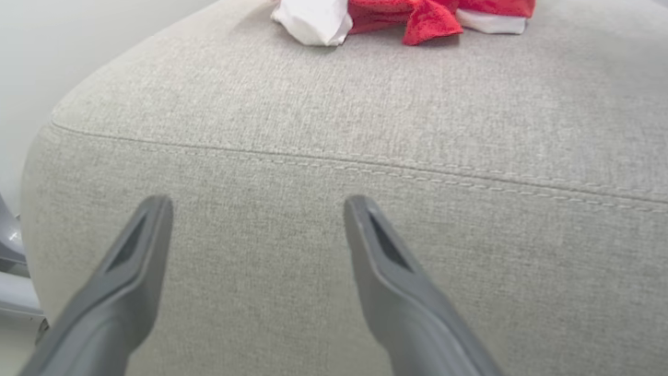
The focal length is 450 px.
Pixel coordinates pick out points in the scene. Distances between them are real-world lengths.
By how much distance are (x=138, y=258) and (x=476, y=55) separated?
0.264m

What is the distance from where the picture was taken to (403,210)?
0.759 ft

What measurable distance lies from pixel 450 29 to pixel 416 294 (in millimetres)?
257

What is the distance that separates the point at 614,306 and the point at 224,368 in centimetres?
22.3

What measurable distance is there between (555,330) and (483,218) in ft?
0.209

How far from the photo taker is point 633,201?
22.1 cm

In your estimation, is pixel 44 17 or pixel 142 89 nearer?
pixel 142 89

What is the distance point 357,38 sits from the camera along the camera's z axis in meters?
0.319

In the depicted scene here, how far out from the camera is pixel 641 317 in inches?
8.68

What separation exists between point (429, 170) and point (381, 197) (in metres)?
0.027

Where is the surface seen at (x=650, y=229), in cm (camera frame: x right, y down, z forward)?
(14.0, 1.8, 21.8)

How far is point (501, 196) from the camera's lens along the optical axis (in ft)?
0.743

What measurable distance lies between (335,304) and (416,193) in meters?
0.075

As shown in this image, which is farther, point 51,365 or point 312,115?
point 312,115

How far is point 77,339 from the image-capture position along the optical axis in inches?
2.53

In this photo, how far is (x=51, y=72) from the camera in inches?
24.30

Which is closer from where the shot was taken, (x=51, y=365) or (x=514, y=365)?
(x=51, y=365)

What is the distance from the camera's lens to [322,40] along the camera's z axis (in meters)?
0.300

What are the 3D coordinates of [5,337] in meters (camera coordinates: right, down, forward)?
(-0.412, 0.191, 0.514)

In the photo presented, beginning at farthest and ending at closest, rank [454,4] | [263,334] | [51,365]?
[454,4], [263,334], [51,365]

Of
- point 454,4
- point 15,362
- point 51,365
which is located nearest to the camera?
point 51,365

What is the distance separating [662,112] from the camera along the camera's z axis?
0.247 m

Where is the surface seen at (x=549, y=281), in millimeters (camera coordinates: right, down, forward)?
(100, 43, 225)
